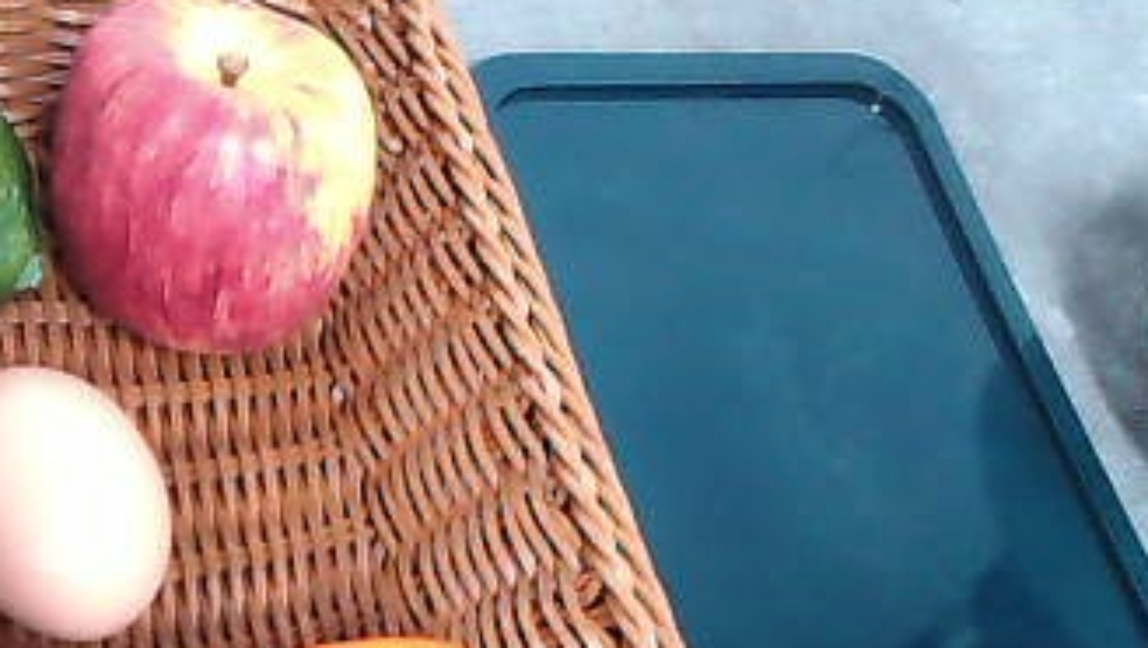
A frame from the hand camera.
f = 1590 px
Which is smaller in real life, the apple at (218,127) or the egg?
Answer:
The egg.
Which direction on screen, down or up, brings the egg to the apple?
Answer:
Up.
